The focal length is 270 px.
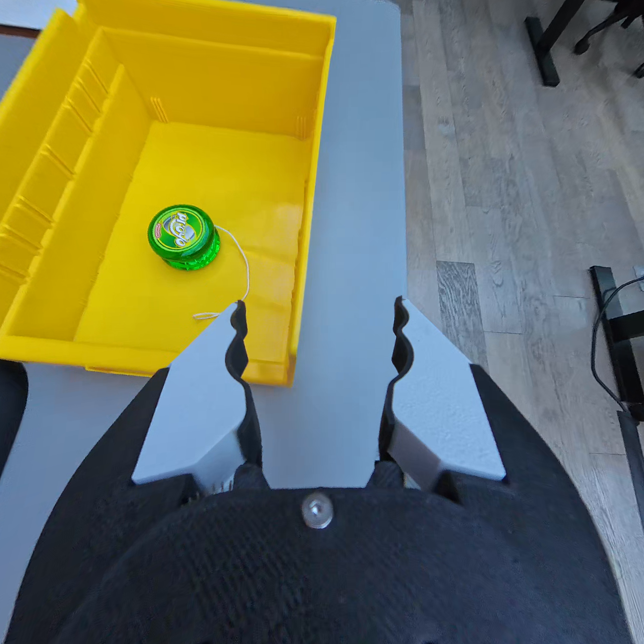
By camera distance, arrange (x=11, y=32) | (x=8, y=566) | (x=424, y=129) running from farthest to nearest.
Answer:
(x=424, y=129) → (x=11, y=32) → (x=8, y=566)

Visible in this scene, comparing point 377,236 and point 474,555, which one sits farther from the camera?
point 377,236

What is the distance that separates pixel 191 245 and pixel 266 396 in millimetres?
147

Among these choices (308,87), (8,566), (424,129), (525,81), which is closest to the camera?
(8,566)

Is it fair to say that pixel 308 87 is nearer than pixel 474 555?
No

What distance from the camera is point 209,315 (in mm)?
248

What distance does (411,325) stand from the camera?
0.356 ft

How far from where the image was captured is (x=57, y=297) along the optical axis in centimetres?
21.6

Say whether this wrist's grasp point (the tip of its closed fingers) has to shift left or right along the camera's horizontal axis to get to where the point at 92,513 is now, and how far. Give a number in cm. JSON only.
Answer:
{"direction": "left", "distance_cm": 4.4}

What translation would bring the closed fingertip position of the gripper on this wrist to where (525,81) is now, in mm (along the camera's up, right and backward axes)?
(1342, 1147, -1368)

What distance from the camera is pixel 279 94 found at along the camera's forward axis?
27.0 cm

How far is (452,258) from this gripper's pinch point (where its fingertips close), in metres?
1.172

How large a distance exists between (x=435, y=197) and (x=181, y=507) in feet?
4.733

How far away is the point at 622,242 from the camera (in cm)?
124.1

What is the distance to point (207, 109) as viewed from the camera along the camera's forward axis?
291 mm

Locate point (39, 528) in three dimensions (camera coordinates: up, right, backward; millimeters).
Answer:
(-150, -206, -197)

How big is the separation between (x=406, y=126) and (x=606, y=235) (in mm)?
1070

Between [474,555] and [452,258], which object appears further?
[452,258]

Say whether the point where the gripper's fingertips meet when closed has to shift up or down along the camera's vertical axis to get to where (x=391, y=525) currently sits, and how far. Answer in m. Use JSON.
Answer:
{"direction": "down", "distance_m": 0.049}

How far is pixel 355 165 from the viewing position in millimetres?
311

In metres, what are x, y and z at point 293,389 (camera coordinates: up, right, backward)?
(-0.059, -0.025, -0.237)

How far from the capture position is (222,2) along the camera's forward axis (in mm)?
216

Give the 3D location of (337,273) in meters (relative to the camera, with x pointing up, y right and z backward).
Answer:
(0.049, 0.016, -0.271)

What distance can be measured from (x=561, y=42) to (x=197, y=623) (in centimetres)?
280.2

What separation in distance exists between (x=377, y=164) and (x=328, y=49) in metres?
0.122

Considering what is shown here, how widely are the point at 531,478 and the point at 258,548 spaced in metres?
0.058

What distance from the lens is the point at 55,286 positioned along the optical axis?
21.3cm
